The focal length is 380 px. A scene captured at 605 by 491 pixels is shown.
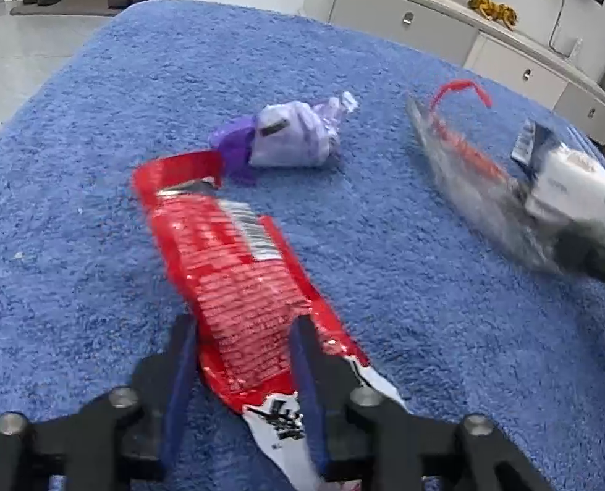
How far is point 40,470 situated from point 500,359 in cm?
17.4

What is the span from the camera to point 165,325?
122 millimetres

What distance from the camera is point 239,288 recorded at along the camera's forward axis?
0.119 metres

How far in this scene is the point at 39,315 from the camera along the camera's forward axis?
0.108 meters

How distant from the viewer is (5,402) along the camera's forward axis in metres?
0.086

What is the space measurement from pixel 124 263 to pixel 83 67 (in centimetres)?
16.8

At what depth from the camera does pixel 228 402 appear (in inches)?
4.24

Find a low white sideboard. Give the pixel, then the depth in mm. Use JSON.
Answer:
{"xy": [436, 16], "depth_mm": 1142}

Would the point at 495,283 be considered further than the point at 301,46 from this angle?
No

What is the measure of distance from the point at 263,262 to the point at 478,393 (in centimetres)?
10.5

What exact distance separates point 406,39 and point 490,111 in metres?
1.119

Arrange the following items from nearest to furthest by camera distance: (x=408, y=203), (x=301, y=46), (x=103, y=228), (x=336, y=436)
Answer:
(x=336, y=436) → (x=103, y=228) → (x=408, y=203) → (x=301, y=46)

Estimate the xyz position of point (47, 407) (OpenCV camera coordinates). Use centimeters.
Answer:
(-7.7, 5.3, 9.1)

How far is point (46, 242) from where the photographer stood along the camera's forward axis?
0.125m

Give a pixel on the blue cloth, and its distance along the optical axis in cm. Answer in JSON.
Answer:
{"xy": [36, 244], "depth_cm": 12.3}

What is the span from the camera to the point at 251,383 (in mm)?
111

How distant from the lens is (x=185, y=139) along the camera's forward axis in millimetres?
183

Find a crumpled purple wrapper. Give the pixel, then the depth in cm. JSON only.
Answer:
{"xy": [288, 128], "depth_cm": 16.0}

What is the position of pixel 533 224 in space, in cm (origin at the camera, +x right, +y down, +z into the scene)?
(13.9, -1.1, 19.7)
